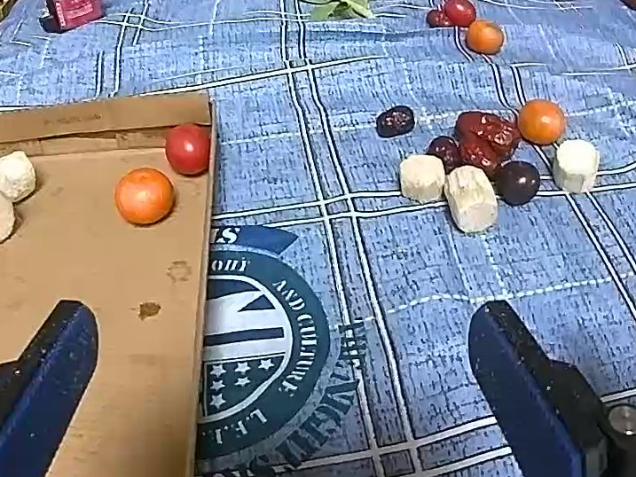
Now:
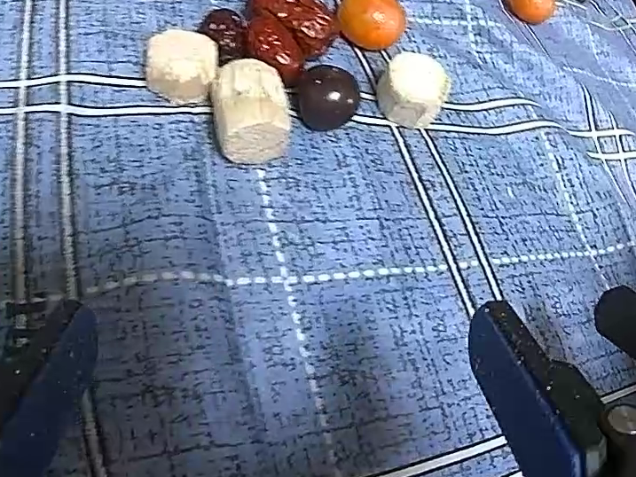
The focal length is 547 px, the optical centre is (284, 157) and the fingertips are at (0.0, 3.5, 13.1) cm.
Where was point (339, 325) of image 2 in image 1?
[541, 319]
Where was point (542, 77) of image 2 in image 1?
out of view
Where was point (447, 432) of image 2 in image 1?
[618, 378]
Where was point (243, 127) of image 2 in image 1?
[468, 207]
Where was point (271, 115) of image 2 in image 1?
[484, 198]
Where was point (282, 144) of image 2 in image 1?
[493, 216]
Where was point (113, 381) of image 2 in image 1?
[410, 355]
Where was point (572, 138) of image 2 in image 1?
out of view
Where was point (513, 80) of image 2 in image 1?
out of view
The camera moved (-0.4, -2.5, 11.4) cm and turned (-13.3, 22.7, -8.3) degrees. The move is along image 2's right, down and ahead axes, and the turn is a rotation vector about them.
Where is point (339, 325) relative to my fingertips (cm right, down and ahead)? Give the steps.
Match in image 1: (541, 319)
Lens distortion: too large to triangulate
Estimated depth ~ 16.9 cm
Right of the camera ~ 1.8 cm
Down from the camera ~ 5.4 cm
From the fingertips = (right, down, depth) - fingertips = (1.8, 5.4, 16.9) - (0.0, 3.5, 13.1) = (1.8, 1.9, 3.8) cm
Would closing now pinch that exact spot? no
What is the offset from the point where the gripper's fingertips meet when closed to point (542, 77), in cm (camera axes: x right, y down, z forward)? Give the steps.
Match in image 1: out of view, so can't triangulate
Estimated depth ~ 29.9 cm
Right of the camera ~ 15.5 cm
Down from the camera ~ -4.8 cm
From the fingertips = (right, down, depth) - fingertips = (15.5, -4.8, 29.9) - (0.0, 3.5, 13.1) = (15.5, -8.3, 16.8) cm
Would closing now pinch that exact spot? no
